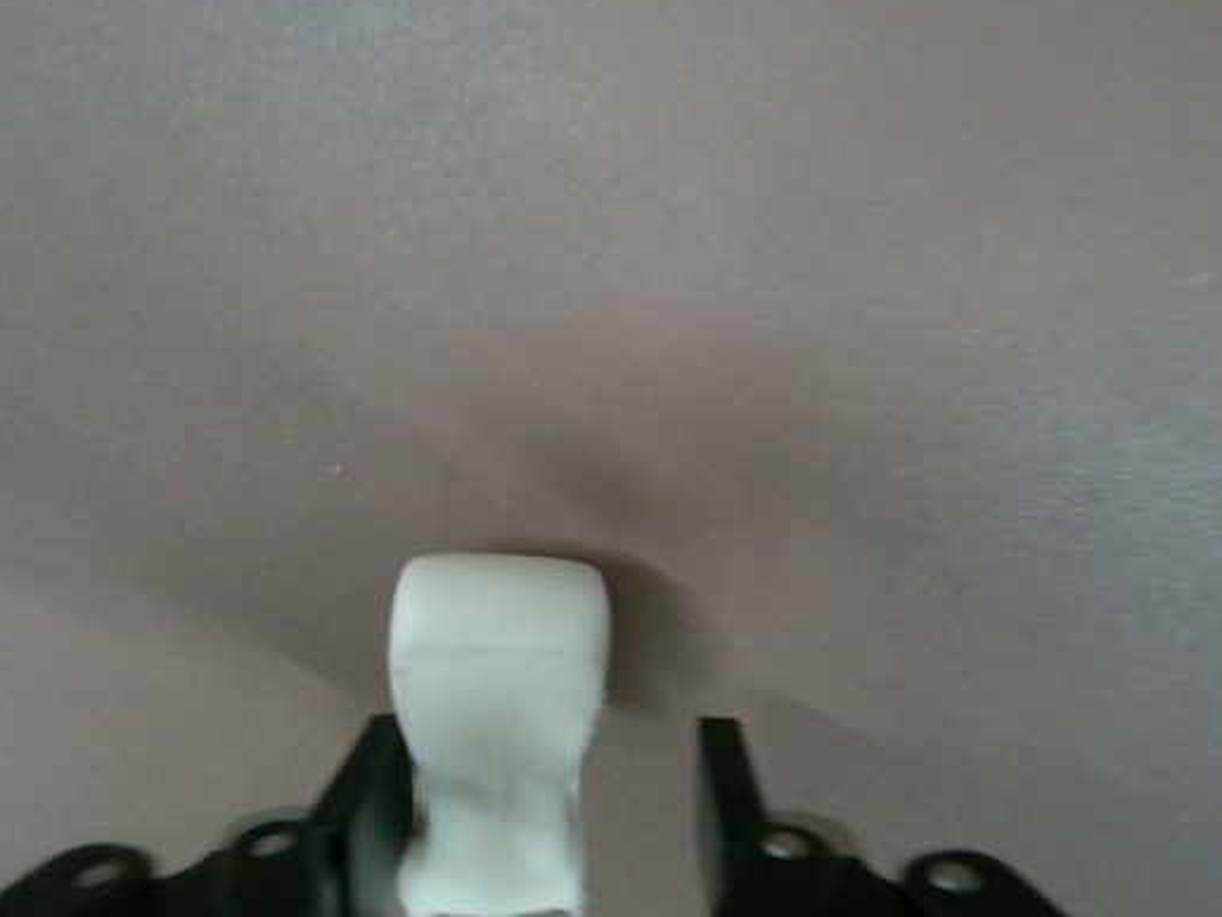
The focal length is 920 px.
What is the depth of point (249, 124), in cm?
15.7
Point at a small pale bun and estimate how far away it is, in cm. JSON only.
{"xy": [496, 683], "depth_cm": 14.6}
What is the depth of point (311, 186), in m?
0.159
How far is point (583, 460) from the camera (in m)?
0.164
